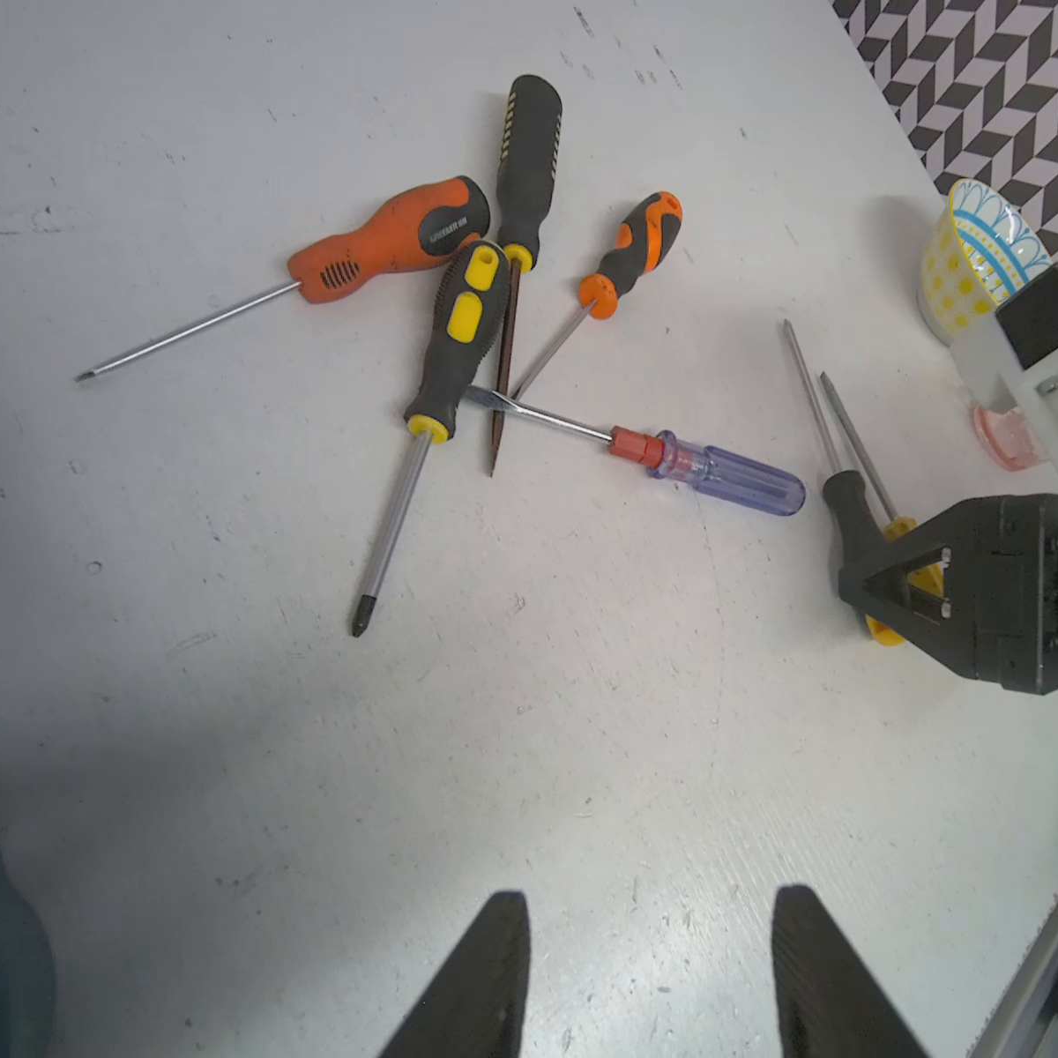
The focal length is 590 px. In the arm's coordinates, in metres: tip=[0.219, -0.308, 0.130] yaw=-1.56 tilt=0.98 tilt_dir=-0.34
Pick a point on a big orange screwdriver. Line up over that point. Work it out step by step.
Big orange screwdriver: at (435, 218)
Where the gripper would land: (458, 873)
Offset right in the picture ≈ -0.040 m
Offset up in the picture ≈ 0.222 m
Picture right, in the arm's axes = (cos(yaw), sin(yaw)) = (cos(-1.56), sin(-1.56)) = (0.011, -1.000)
Picture up, in the arm's axes = (-sin(yaw), cos(yaw)) = (1.000, 0.011)
Move = offset right × picture right + offset up × picture up = -0.040 × (0.011, -1.000) + 0.222 × (1.000, 0.011) = (0.222, 0.042) m
New position = tip + move = (0.219, -0.308) + (0.222, 0.042) = (0.441, -0.266) m
Length of the move = √(0.222² + 0.042²) = 0.226 m
Lined up to begin with (within 0.02 m)? 0.226 ≥ 0.02, so no
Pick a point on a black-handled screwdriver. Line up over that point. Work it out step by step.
Black-handled screwdriver: at (534, 104)
Where the gripper would land: (458, 873)
Offset right in the picture ≈ -0.006 m (measured parallel to the ground, though from here the point appears right of the landing spot)
Offset up in the picture ≈ 0.307 m
Picture right, in the arm's axes = (cos(yaw), sin(yaw)) = (cos(-1.56), sin(-1.56)) = (0.011, -1.000)
Picture up, in the arm's axes = (-sin(yaw), cos(yaw)) = (1.000, 0.011)
Move = offset right × picture right + offset up × picture up = -0.006 × (0.011, -1.000) + 0.307 × (1.000, 0.011) = (0.307, 0.009) m
New position = tip + move = (0.219, -0.308) + (0.307, 0.009) = (0.526, -0.299) m
Length of the move = √(0.307² + 0.009²) = 0.307 m
Lined up to begin with (within 0.02 m)? 0.307 ≥ 0.02, so no
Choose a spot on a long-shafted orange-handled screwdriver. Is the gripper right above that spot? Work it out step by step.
Long-shafted orange-handled screwdriver: at (646, 236)
Where the gripper would land: (458, 873)
Offset right in the picture ≈ 0.057 m
Offset up in the picture ≈ 0.263 m
Picture right, in the arm's axes = (cos(yaw), sin(yaw)) = (cos(-1.56), sin(-1.56)) = (0.011, -1.000)
Picture up, in the arm's axes = (-sin(yaw), cos(yaw)) = (1.000, 0.011)
Move = offset right × picture right + offset up × picture up = 0.057 × (0.011, -1.000) + 0.263 × (1.000, 0.011) = (0.264, -0.054) m
New position = tip + move = (0.219, -0.308) + (0.264, -0.054) = (0.483, -0.362) m
Length of the move = √(0.264² + (-0.054)²) = 0.269 m
Lined up (within 0.02 m)? 0.269 ≥ 0.02, so no
